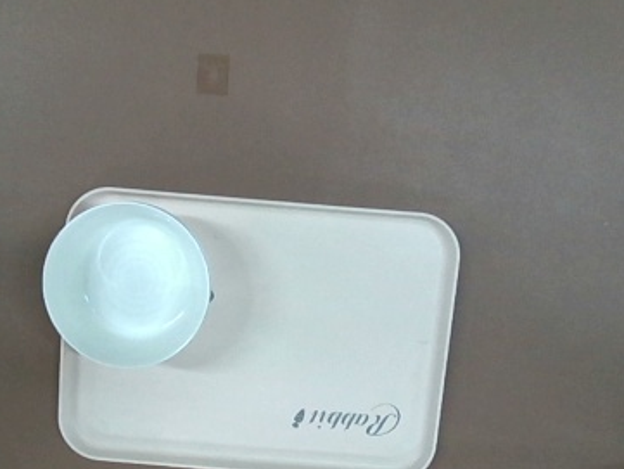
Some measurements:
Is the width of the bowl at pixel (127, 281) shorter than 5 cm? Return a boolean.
False
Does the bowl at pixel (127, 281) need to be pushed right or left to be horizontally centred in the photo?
Right
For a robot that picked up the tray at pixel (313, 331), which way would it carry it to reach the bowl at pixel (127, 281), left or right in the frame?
Left
